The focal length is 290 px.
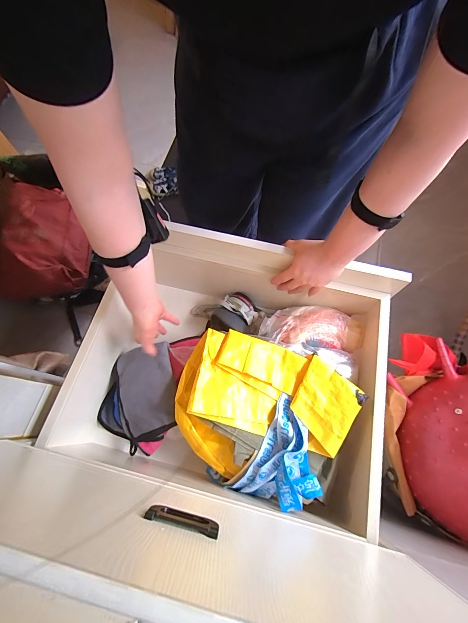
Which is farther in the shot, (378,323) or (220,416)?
(378,323)

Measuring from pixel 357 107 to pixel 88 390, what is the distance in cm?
69.5

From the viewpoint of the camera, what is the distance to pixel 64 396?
51.8cm

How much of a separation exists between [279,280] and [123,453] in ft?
1.696

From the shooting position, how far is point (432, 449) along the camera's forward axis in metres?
0.596

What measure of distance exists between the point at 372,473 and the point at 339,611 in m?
0.186

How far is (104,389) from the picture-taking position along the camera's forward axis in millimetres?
661

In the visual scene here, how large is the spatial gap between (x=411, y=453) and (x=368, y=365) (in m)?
0.249

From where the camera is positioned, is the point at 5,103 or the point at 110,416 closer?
the point at 110,416

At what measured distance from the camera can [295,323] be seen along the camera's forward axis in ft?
2.120

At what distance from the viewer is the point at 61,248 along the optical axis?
978mm

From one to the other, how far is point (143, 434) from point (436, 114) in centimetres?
66.3

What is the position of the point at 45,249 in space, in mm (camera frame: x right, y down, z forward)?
(-628, -209, 966)

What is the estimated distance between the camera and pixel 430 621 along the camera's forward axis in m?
0.516

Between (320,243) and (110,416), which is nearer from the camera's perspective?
(320,243)

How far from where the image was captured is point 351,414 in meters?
0.520

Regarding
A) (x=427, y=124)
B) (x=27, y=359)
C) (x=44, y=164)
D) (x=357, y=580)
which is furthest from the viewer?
(x=44, y=164)

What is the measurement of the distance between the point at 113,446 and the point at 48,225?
2.547 ft

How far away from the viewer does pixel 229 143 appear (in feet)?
1.889

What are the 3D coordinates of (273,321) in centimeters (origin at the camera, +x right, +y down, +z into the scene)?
(9.1, 2.4, 65.9)

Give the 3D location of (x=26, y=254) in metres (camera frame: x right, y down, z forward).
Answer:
(-0.677, -0.185, 0.943)

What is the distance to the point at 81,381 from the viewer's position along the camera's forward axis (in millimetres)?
548

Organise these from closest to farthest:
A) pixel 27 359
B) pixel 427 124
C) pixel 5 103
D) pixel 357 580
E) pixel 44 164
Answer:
pixel 427 124
pixel 357 580
pixel 27 359
pixel 44 164
pixel 5 103
